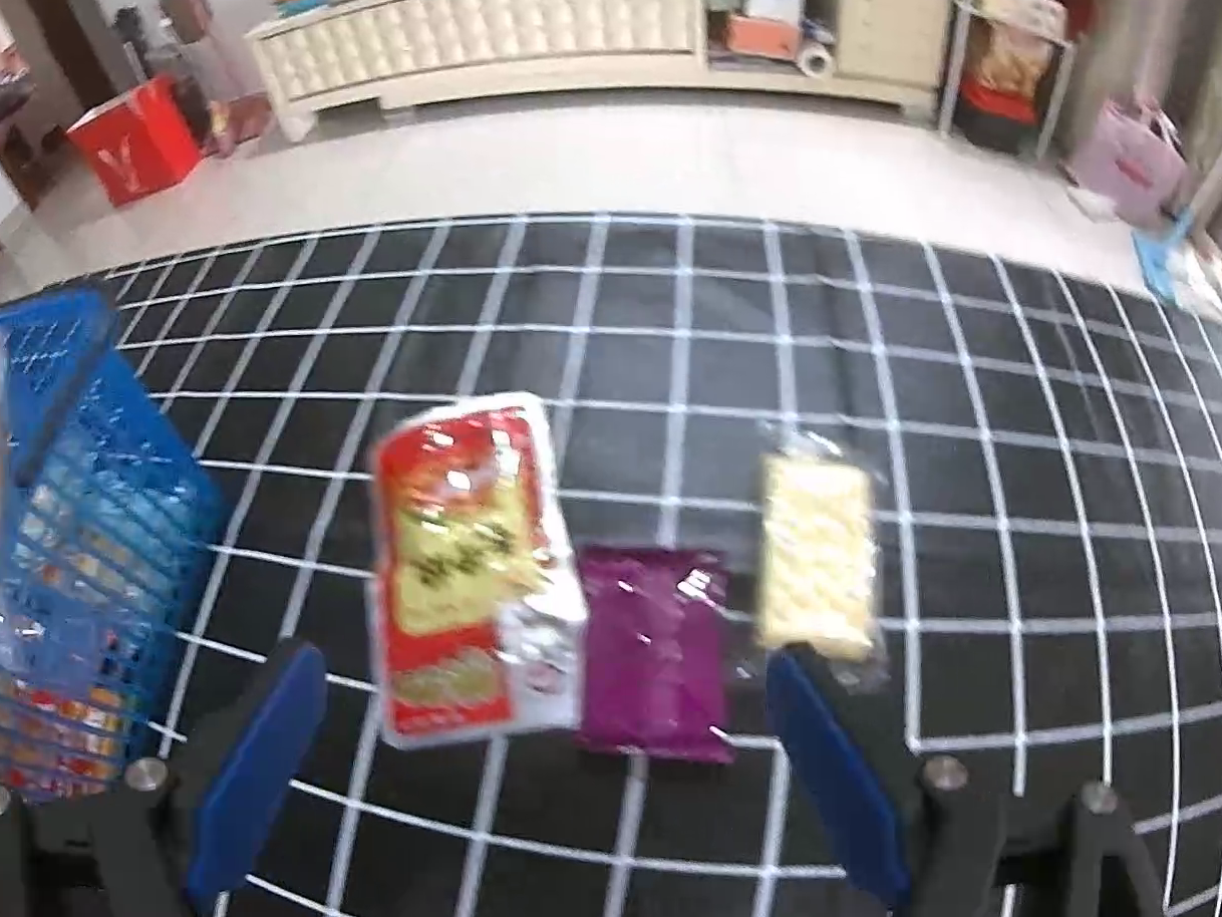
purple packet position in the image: (652, 650)
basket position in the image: (80, 540)
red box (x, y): (135, 138)
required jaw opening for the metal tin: not in the image
